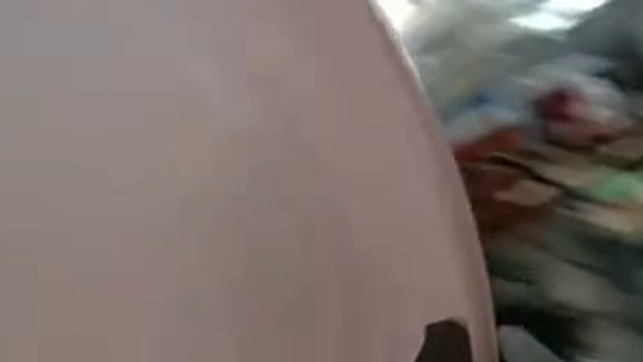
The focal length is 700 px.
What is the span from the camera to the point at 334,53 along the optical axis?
110 millimetres

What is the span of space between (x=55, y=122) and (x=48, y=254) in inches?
1.25

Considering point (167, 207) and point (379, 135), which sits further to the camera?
point (167, 207)

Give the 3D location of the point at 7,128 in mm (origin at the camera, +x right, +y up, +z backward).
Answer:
(-64, 10, -156)

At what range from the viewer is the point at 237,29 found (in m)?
0.123

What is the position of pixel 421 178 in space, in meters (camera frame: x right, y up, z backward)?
(0.015, 0.000, -0.102)

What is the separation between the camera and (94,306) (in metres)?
0.164

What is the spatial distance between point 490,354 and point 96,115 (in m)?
0.094

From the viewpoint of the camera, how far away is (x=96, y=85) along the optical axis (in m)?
0.144

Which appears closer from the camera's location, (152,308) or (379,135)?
(379,135)

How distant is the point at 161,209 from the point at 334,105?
0.164 feet

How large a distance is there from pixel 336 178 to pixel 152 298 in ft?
0.184

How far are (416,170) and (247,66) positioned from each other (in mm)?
40

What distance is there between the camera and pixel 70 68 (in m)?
0.145

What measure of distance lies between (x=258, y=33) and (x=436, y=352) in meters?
0.061

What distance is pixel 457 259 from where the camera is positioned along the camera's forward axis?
0.096 meters

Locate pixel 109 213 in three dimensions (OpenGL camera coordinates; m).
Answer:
(-0.043, -0.007, -0.154)

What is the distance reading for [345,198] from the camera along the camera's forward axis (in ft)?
0.408

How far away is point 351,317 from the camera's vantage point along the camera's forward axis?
0.133 metres

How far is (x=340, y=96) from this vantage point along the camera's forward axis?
0.375 feet

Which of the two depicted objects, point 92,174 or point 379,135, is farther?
point 92,174
